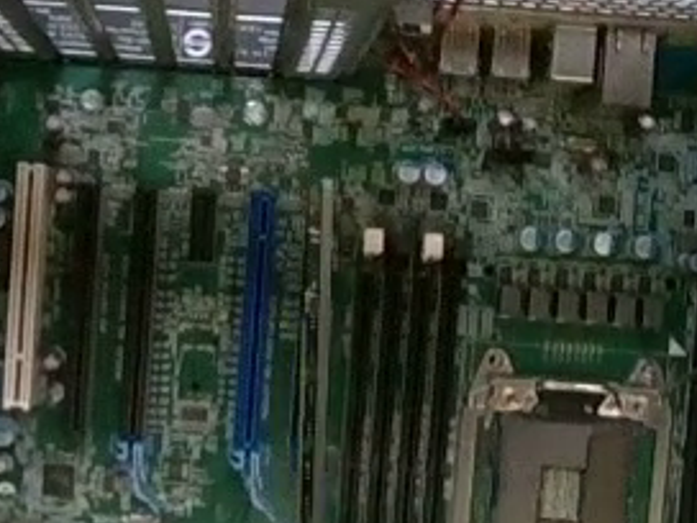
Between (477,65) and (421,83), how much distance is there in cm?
2.1

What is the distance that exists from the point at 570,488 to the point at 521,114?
0.136 m

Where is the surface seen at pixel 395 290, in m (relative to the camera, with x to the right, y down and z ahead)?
(0.016, 0.011, 0.365)

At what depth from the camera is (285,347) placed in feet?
1.186

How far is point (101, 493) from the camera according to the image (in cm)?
35.0

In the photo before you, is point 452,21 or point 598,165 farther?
point 598,165

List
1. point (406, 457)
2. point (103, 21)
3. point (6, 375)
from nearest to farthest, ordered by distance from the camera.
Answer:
1. point (103, 21)
2. point (6, 375)
3. point (406, 457)

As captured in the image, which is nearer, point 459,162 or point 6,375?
point 6,375

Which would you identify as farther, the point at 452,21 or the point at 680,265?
the point at 680,265

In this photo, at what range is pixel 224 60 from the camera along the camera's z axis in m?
0.340

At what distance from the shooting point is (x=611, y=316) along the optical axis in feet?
1.227

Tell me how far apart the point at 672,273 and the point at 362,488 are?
13.7cm

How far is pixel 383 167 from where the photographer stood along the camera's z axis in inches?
14.51

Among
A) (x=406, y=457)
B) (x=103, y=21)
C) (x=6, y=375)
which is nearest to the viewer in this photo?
(x=103, y=21)

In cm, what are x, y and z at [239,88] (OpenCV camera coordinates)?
(-3.9, -6.2, 36.3)

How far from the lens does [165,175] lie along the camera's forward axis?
0.358 m

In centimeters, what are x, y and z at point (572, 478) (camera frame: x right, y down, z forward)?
(8.1, 7.9, 37.4)

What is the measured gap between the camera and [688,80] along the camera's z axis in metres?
0.384

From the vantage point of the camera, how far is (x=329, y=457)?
1.190 ft

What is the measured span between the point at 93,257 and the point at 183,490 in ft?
0.293

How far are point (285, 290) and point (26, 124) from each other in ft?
0.360

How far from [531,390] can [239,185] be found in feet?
0.421

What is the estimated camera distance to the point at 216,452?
0.356 metres
